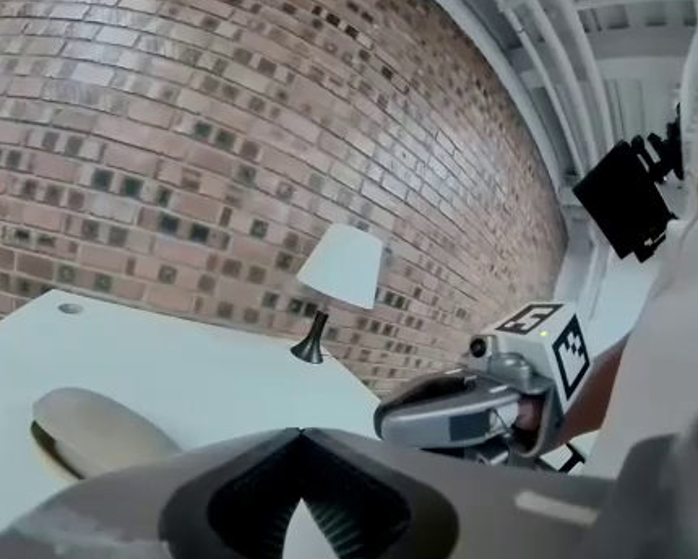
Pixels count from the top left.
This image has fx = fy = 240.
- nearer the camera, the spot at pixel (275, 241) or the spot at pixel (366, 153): spot at pixel (275, 241)
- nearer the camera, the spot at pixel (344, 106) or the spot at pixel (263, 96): spot at pixel (263, 96)
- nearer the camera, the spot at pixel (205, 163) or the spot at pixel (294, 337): spot at pixel (205, 163)
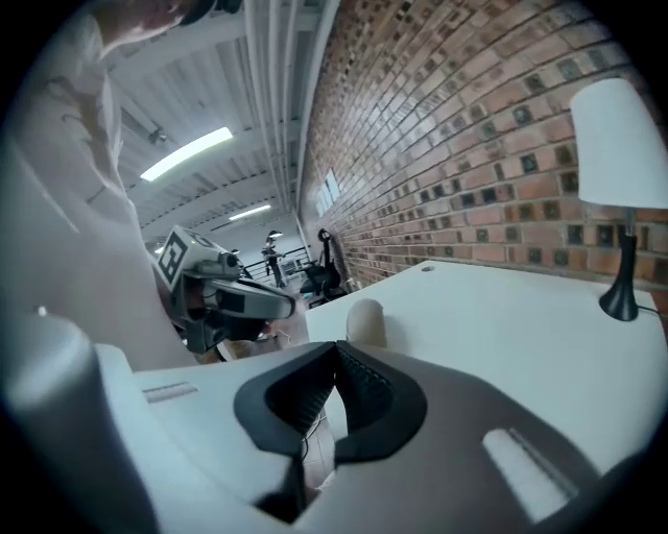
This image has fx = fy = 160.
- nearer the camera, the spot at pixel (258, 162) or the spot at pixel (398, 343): spot at pixel (398, 343)
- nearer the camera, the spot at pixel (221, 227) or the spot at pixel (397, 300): spot at pixel (397, 300)
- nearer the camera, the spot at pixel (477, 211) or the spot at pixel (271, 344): spot at pixel (477, 211)
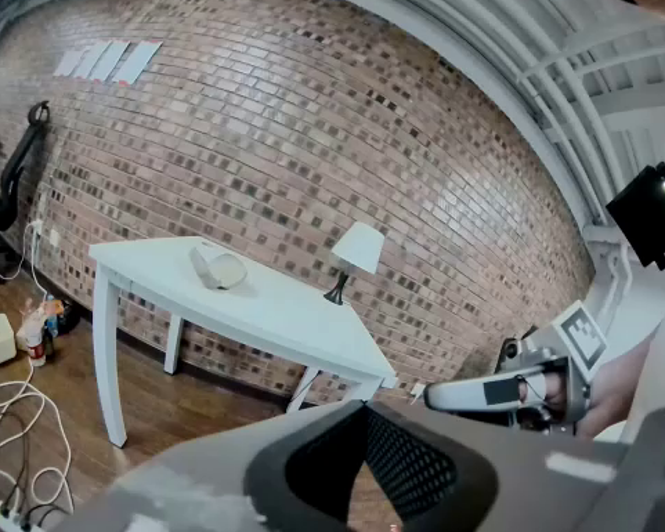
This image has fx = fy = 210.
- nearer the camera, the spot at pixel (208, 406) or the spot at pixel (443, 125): spot at pixel (208, 406)
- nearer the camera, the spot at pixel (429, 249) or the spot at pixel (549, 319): spot at pixel (429, 249)
